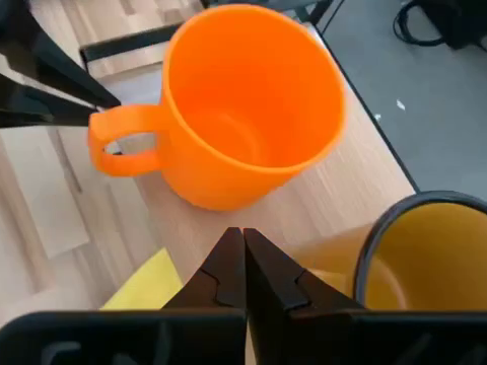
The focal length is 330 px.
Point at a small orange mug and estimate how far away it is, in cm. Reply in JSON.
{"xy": [244, 101], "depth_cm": 20.7}
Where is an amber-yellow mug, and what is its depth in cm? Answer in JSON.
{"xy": [431, 252], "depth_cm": 17.9}
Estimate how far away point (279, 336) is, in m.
0.067
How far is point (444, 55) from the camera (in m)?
1.814
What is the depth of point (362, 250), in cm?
13.4
